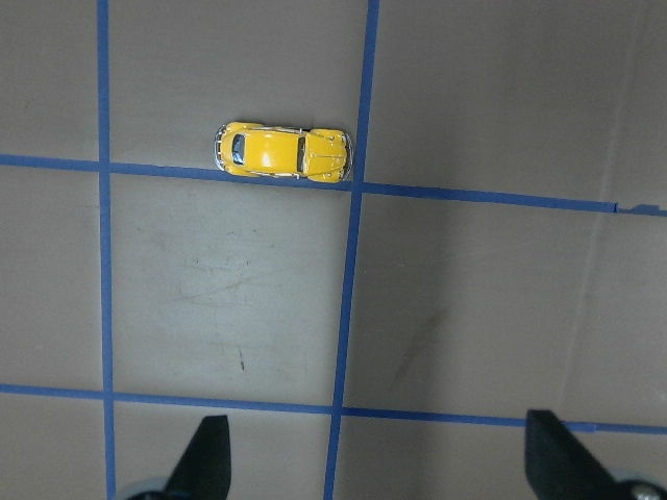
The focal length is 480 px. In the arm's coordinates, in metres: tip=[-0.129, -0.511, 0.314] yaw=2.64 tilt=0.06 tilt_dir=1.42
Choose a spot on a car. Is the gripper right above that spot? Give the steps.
Car: at (251, 150)
Spot straight below the gripper: (344, 254)
Error right in the picture ≈ -0.080 m
Error up in the picture ≈ 0.102 m
Picture right, in the arm's axes = (cos(yaw), sin(yaw)) = (cos(2.64), sin(2.64)) = (-0.877, 0.481)
Picture up, in the arm's axes = (-sin(yaw), cos(yaw)) = (-0.481, -0.877)
Move = error right · picture right + error up · picture up = -0.080 · (-0.877, 0.481) + 0.102 · (-0.481, -0.877) = (0.021, -0.128) m
New position = tip + move = (-0.129, -0.511) + (0.021, -0.128) = (-0.108, -0.639) m
Length of the move = √(0.021² + (-0.128)²) = 0.130 m
Lined up (within 0.02 m)? 0.130 ≥ 0.02, so no
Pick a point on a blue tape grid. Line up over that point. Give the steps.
Blue tape grid: at (105, 167)
Spot straight below the gripper: (344, 254)
Error right in the picture ≈ -0.227 m
Error up in the picture ≈ 0.091 m
Picture right, in the arm's axes = (cos(yaw), sin(yaw)) = (cos(2.64), sin(2.64)) = (-0.877, 0.481)
Picture up, in the arm's axes = (-sin(yaw), cos(yaw)) = (-0.481, -0.877)
Move = error right · picture right + error up · picture up = -0.227 · (-0.877, 0.481) + 0.091 · (-0.481, -0.877) = (0.155, -0.189) m
New position = tip + move = (-0.129, -0.511) + (0.155, -0.189) = (0.026, -0.700) m
Length of the move = √(0.155² + (-0.189)²) = 0.244 m
Lined up before the move (within 0.02 m)? 0.244 ≥ 0.02, so no
